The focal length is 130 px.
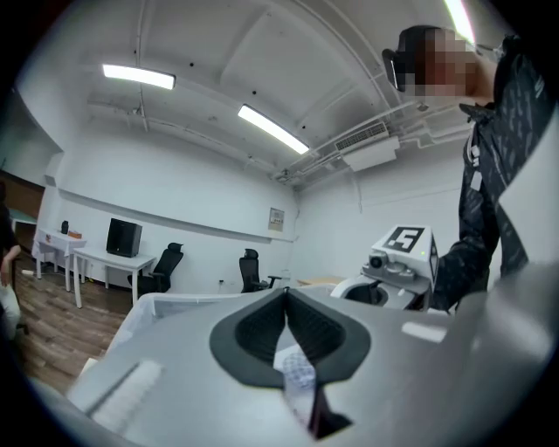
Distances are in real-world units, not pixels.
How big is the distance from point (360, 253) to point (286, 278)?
6.361 feet

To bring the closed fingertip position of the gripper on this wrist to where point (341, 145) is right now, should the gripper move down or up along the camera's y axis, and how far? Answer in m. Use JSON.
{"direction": "up", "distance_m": 1.331}

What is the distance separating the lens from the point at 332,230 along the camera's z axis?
8.928 feet

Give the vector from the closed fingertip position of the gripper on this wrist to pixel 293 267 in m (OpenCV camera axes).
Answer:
(0.253, 1.105, 3.207)

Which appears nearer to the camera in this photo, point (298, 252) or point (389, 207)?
point (389, 207)

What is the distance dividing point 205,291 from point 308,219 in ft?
9.255

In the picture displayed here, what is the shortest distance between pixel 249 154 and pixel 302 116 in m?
1.237

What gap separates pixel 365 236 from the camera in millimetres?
2162

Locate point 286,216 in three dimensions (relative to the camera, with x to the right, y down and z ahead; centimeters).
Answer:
(10.5, -18.7, 347.7)

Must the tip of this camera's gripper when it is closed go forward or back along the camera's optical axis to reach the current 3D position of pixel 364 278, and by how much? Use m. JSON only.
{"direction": "forward", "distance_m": 0.061}

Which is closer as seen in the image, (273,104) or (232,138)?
(273,104)

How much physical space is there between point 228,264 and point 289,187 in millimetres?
2535

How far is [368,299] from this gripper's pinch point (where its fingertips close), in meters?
0.134

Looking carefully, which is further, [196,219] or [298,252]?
[298,252]

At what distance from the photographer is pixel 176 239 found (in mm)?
2005

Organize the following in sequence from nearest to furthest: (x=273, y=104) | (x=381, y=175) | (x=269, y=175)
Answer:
(x=273, y=104), (x=381, y=175), (x=269, y=175)

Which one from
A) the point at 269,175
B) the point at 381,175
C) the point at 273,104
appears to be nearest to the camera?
the point at 273,104

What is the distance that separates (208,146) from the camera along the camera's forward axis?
7.551 ft

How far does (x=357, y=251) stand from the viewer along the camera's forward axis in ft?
7.265

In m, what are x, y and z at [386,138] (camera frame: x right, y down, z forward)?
(1.555, -1.278, 1.474)

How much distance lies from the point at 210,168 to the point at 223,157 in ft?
1.305

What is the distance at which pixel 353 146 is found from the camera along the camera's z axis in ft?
5.844

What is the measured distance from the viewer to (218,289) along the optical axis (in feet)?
7.764

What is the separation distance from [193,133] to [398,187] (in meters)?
3.743

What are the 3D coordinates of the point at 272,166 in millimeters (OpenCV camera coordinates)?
(-242, -1266, 2790)

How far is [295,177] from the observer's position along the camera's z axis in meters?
3.246

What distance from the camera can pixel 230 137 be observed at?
2.239m
